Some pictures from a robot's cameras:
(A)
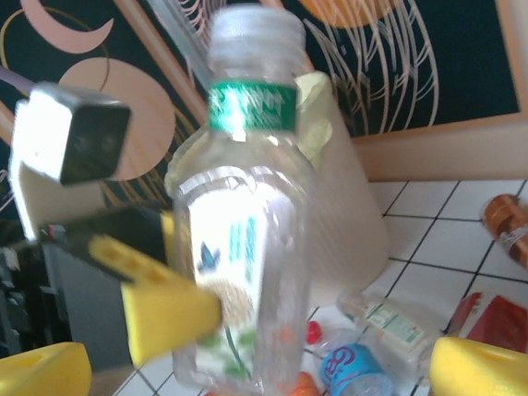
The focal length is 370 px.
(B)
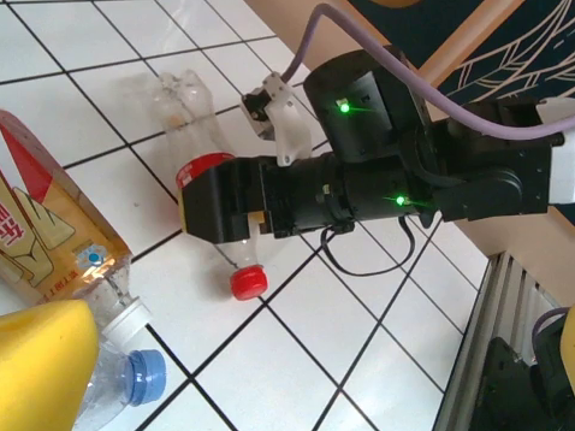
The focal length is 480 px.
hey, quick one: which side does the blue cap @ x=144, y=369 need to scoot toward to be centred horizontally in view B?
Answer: right
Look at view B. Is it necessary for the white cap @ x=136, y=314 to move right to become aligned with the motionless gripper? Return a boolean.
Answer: true
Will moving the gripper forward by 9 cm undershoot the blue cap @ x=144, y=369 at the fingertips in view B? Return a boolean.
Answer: true
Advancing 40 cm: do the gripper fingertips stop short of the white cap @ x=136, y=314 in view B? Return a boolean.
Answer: false
